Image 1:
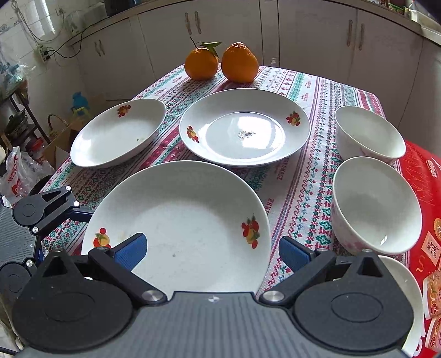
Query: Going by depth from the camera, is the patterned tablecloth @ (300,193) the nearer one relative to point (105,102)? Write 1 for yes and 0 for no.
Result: 1
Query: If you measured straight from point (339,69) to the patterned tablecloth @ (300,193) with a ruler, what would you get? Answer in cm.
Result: Somewhere around 96.2 centimeters.
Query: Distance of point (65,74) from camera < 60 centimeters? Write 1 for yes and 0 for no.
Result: 0
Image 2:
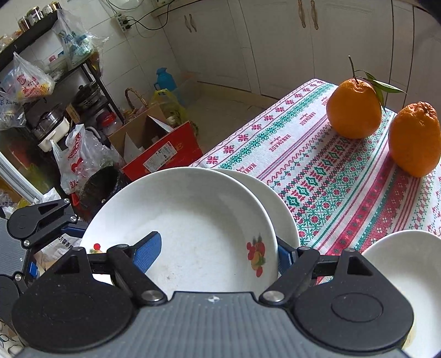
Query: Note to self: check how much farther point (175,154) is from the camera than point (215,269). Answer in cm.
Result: Point (175,154) is 64.5 centimeters farther back.
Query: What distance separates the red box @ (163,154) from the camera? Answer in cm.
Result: 75.2 centimeters.
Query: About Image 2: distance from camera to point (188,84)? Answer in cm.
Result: Close to 150.4 centimeters.
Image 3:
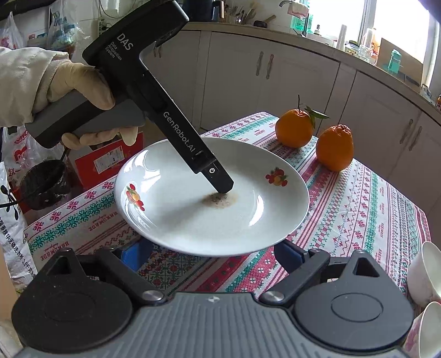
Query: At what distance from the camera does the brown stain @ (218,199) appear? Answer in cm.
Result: Maybe 18.0 centimeters.
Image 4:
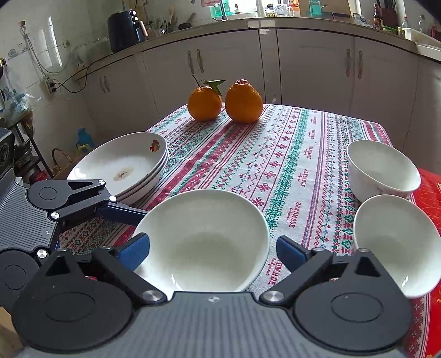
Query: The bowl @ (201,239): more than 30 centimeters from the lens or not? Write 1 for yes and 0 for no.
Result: 0
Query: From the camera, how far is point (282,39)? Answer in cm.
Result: 74.4 centimeters or so.
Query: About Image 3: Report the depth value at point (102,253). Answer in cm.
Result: 8.1 centimeters from the camera.
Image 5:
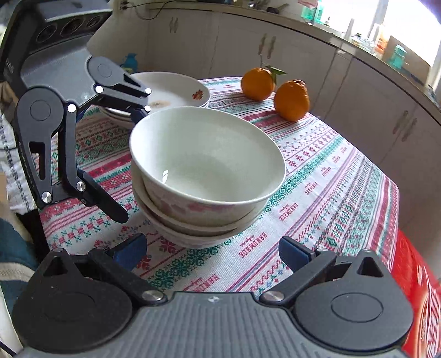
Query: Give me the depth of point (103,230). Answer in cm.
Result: Approximately 17.5 centimeters.
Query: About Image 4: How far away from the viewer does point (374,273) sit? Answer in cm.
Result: Looks like 6.1 centimeters.
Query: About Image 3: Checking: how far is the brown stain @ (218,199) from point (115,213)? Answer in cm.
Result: Looks like 13.2 centimeters.
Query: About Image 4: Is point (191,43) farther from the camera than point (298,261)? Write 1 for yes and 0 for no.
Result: 1
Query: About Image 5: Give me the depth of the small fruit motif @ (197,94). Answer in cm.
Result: Somewhere near 33.3 centimeters.
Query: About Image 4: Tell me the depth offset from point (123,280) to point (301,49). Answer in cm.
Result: 67.5 centimeters farther.
